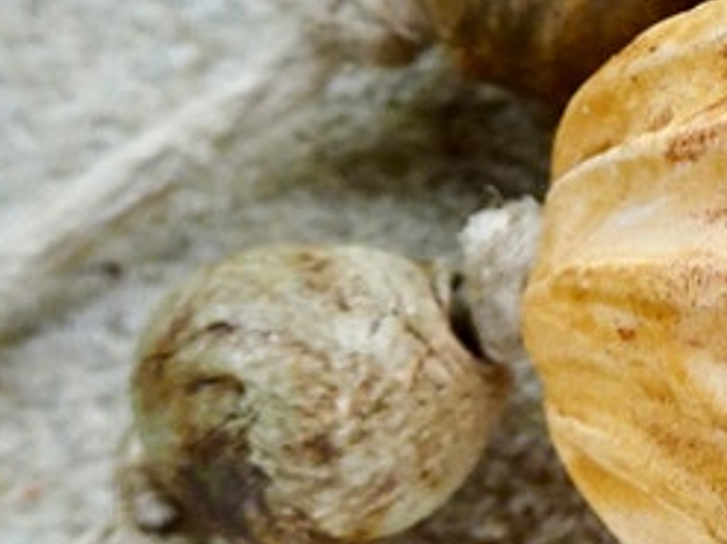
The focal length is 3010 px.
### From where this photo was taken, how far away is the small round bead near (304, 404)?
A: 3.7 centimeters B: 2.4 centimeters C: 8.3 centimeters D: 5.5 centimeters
C

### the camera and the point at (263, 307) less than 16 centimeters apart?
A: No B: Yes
B

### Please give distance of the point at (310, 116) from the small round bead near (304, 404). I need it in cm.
1.6 centimeters

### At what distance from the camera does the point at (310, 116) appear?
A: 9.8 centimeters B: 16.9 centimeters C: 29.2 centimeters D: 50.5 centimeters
A

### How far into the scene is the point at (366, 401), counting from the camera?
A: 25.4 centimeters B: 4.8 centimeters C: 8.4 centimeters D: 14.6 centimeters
C

